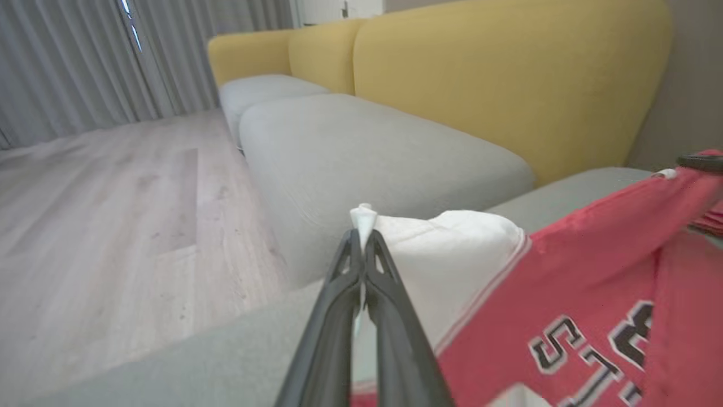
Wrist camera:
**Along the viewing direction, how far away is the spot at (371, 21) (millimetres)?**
About 1233 millimetres from the camera.

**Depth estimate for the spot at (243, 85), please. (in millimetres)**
The camera is 1773 millimetres from the spot at (243, 85).

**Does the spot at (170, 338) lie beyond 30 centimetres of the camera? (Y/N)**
Y

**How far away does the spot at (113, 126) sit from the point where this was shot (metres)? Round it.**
2.62 metres.

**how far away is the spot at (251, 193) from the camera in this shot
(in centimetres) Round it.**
Roughly 128 centimetres from the viewpoint.

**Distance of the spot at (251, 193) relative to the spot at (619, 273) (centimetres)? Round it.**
~129 centimetres

